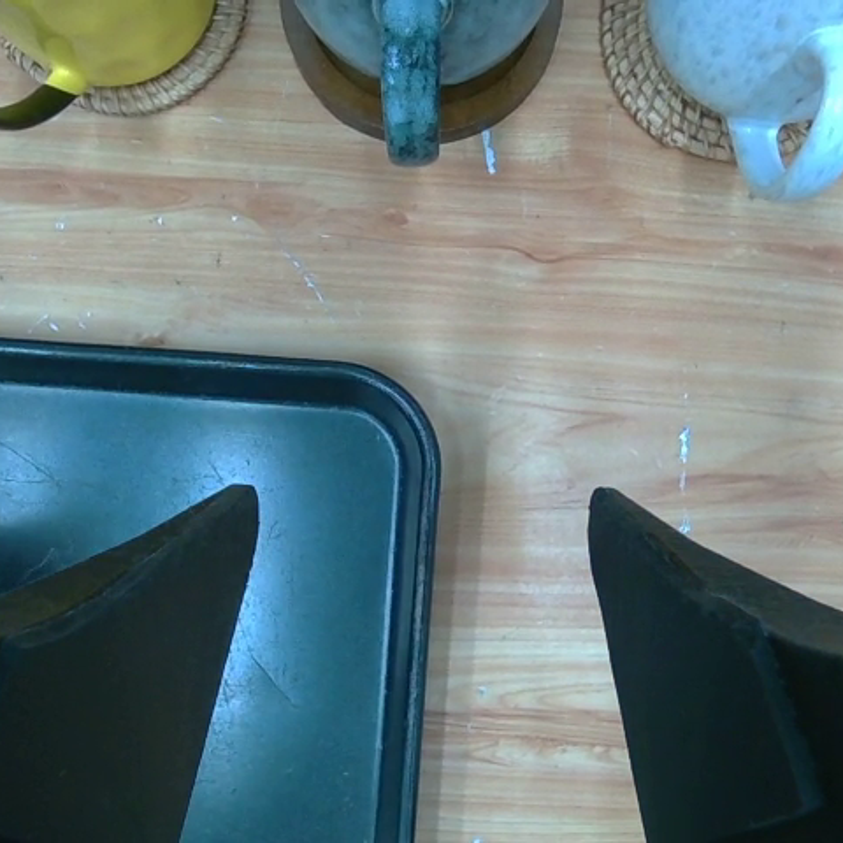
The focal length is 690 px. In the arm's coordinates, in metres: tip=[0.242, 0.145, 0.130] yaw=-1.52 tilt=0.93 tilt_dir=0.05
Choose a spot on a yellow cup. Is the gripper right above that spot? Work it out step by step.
Yellow cup: at (90, 43)
Where the gripper would land: (429, 488)
Gap right in the picture ≈ -0.114 m
Gap up in the picture ≈ 0.148 m
Picture right, in the arm's axes = (cos(yaw), sin(yaw)) = (cos(-1.52), sin(-1.52)) = (0.051, -0.999)
Picture up, in the arm's axes = (-sin(yaw), cos(yaw)) = (0.999, 0.051)
Move = gap right × picture right + gap up × picture up = -0.114 × (0.051, -0.999) + 0.148 × (0.999, 0.051) = (0.142, 0.121) m
New position = tip + move = (0.242, 0.145) + (0.142, 0.121) = (0.384, 0.266) m
Distance to move = √(0.142² + 0.121²) = 0.187 m
Lined up (within 0.02 m)? 0.187 ≥ 0.02, so no
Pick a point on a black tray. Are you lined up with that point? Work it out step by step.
Black tray: at (39, 452)
Where the gripper would land: (429, 488)
Gap right in the picture ≈ -0.152 m
Gap up in the picture ≈ 0.012 m
Picture right, in the arm's axes = (cos(yaw), sin(yaw)) = (cos(-1.52), sin(-1.52)) = (0.051, -0.999)
Picture up, in the arm's axes = (-sin(yaw), cos(yaw)) = (0.999, 0.051)
Move = gap right × picture right + gap up × picture up = -0.152 × (0.051, -0.999) + 0.012 × (0.999, 0.051) = (0.004, 0.152) m
New position = tip + move = (0.242, 0.145) + (0.004, 0.152) = (0.246, 0.297) m
Distance to move = √(0.004² + 0.152²) = 0.152 m
Lined up (within 0.02 m)? 0.152 ≥ 0.02, so no
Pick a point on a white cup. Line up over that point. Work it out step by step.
White cup: at (768, 62)
Where the gripper would land: (429, 488)
Gap right in the picture ≈ 0.104 m
Gap up in the picture ≈ 0.133 m
Picture right, in the arm's axes = (cos(yaw), sin(yaw)) = (cos(-1.52), sin(-1.52)) = (0.051, -0.999)
Picture up, in the arm's axes = (-sin(yaw), cos(yaw)) = (0.999, 0.051)
Move = gap right × picture right + gap up × picture up = 0.104 × (0.051, -0.999) + 0.133 × (0.999, 0.051) = (0.138, -0.097) m
New position = tip + move = (0.242, 0.145) + (0.138, -0.097) = (0.380, 0.048) m
Distance to move = √(0.138² + (-0.097)²) = 0.169 m
Lined up before moving (within 0.02 m)? 0.169 ≥ 0.02, so no
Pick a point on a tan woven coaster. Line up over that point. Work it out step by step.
Tan woven coaster: at (648, 92)
Where the gripper would land: (429, 488)
Gap right in the picture ≈ 0.084 m
Gap up in the picture ≈ 0.155 m
Picture right, in the arm's axes = (cos(yaw), sin(yaw)) = (cos(-1.52), sin(-1.52)) = (0.051, -0.999)
Picture up, in the arm's axes = (-sin(yaw), cos(yaw)) = (0.999, 0.051)
Move = gap right × picture right + gap up × picture up = 0.084 × (0.051, -0.999) + 0.155 × (0.999, 0.051) = (0.159, -0.076) m
New position = tip + move = (0.242, 0.145) + (0.159, -0.076) = (0.401, 0.069) m
Distance to move = √(0.159² + (-0.076)²) = 0.176 m
Lined up before moving (within 0.02 m)? 0.176 ≥ 0.02, so no
